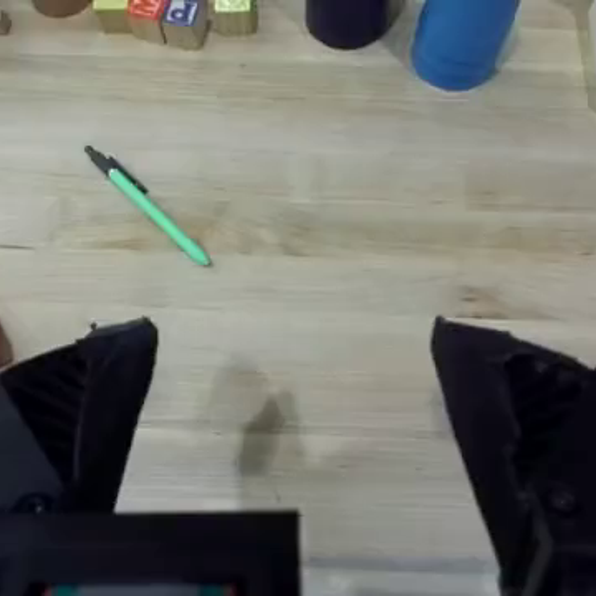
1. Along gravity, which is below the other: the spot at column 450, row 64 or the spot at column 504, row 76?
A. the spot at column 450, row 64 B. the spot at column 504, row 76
B
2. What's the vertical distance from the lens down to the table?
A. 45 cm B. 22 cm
A
